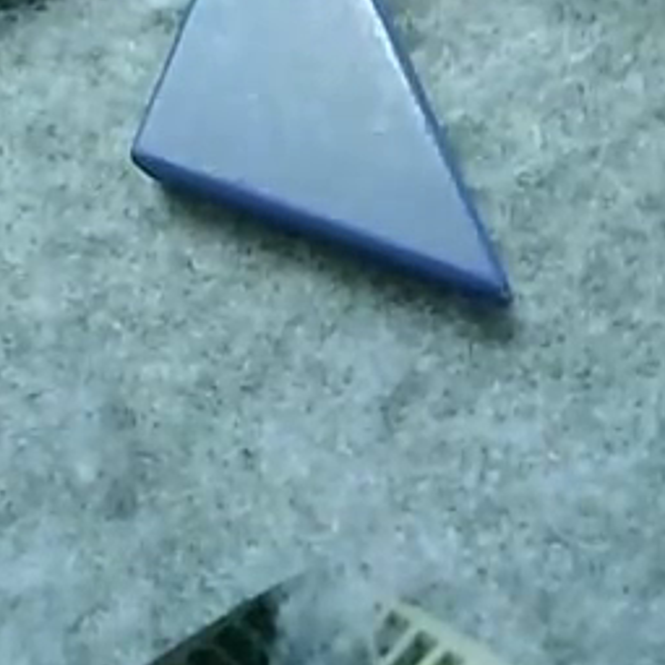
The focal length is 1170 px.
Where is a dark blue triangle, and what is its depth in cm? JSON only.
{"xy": [309, 92], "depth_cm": 13.1}
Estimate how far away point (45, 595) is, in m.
0.140
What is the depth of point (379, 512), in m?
0.134
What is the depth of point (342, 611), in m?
0.133
